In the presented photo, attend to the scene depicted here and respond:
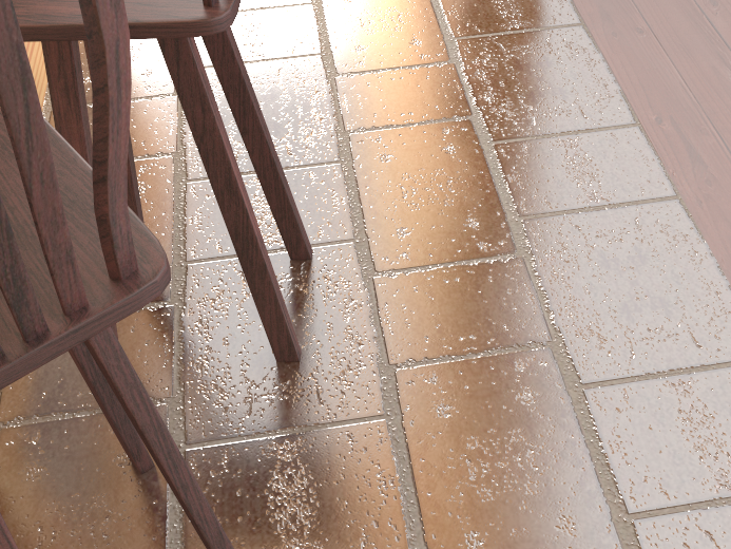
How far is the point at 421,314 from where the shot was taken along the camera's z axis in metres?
2.10

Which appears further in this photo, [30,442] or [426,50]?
[426,50]

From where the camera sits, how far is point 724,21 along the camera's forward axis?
9.33ft

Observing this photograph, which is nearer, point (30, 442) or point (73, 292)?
point (73, 292)

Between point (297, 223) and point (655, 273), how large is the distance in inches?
32.8

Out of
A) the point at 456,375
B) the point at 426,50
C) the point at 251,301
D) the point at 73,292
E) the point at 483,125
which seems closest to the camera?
the point at 73,292

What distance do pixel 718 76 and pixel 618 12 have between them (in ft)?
1.41

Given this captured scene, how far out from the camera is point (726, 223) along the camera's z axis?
2241mm

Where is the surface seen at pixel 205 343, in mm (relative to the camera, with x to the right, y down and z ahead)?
(-352, 151, 2082)

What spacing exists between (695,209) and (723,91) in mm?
520

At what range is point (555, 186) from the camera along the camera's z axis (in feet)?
7.77

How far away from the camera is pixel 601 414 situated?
1892mm

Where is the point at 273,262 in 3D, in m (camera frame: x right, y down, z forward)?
(-0.22, -0.03, 2.24)

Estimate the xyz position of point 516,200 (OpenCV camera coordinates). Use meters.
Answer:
(0.38, -0.19, 2.34)

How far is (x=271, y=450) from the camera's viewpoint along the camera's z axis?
1884 mm

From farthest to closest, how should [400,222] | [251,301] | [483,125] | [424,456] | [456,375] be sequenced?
[483,125] → [400,222] → [251,301] → [456,375] → [424,456]

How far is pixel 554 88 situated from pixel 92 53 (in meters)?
2.04

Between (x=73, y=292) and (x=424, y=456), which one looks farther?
(x=424, y=456)

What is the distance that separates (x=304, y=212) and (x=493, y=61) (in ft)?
2.71

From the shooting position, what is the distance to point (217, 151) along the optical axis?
5.45 feet

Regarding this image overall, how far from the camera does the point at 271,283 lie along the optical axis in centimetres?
188

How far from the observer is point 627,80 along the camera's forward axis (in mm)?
2658

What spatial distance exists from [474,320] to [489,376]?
0.16m
